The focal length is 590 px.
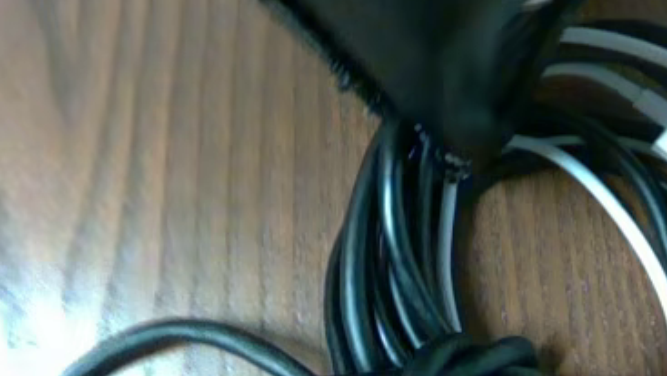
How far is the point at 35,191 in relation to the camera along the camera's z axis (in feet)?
0.46

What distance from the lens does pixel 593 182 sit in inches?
4.98

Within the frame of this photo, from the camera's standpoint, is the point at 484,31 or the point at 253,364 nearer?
the point at 484,31

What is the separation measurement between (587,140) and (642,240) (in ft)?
0.08

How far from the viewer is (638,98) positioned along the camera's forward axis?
0.12 metres

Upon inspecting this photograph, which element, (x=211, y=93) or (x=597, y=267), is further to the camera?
(x=211, y=93)

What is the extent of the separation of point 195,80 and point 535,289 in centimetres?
9.4

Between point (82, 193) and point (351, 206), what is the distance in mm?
64

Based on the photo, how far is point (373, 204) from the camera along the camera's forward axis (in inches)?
4.66

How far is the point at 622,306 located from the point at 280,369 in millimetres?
75

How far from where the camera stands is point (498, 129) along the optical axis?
10.8 cm

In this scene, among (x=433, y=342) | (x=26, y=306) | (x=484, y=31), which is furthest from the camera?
(x=26, y=306)

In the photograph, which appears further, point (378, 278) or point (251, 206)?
point (251, 206)

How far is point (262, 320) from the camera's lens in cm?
12.6

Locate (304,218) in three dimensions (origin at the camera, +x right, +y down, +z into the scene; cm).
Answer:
(-0.6, 0.7, 13.4)

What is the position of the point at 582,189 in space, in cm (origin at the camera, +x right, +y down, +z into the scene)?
(5.8, 0.0, 13.3)

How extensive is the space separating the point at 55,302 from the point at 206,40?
71 millimetres

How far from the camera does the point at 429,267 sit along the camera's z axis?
117 mm

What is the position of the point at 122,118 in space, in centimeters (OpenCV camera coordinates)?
(-5.0, -1.6, 14.6)

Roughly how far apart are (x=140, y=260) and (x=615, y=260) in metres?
0.11

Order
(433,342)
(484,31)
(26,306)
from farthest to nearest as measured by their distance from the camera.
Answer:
(26,306)
(433,342)
(484,31)

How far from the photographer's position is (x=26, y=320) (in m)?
0.13

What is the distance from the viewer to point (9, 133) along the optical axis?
5.76 inches
